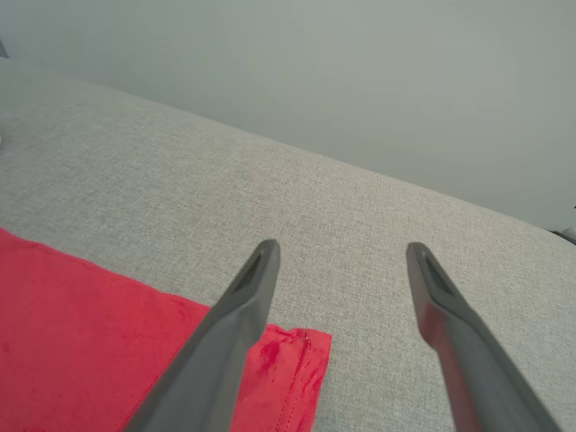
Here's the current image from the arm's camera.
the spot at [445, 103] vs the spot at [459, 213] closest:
the spot at [459, 213]
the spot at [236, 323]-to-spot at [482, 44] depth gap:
28.6 centimeters
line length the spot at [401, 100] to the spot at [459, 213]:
22.1 centimeters
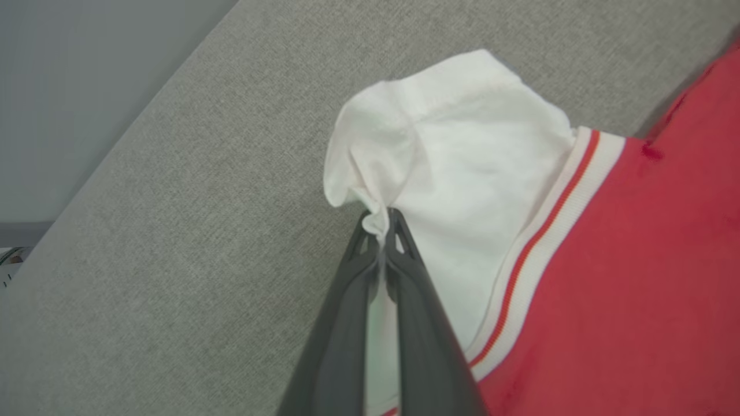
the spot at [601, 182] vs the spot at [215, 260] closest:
the spot at [601, 182]
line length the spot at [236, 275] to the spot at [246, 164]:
5.7 centimeters
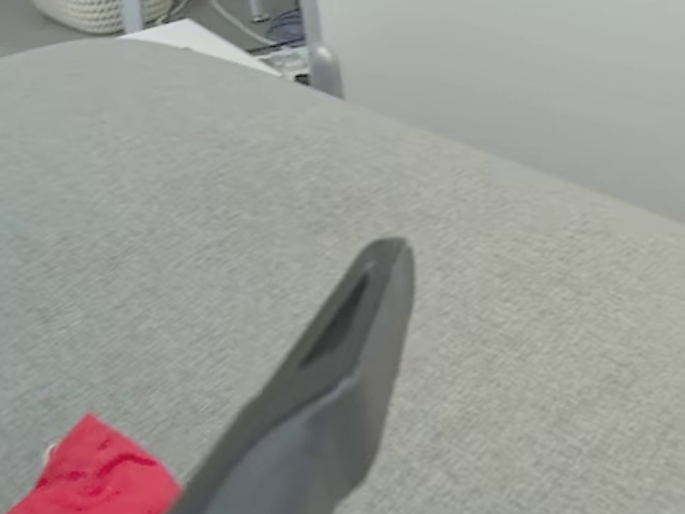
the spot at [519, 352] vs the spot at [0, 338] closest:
the spot at [519, 352]
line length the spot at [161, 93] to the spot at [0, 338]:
24.4 centimeters
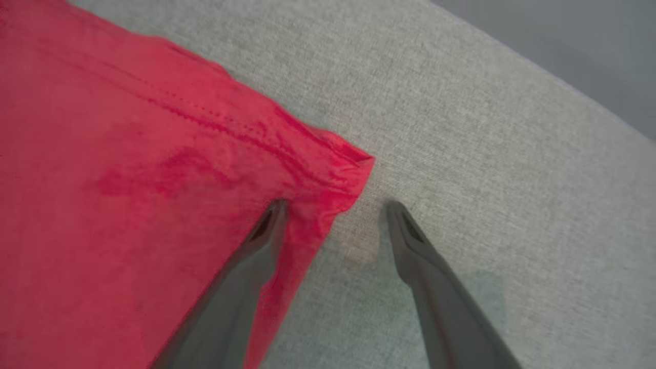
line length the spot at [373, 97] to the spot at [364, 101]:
0.4 centimeters
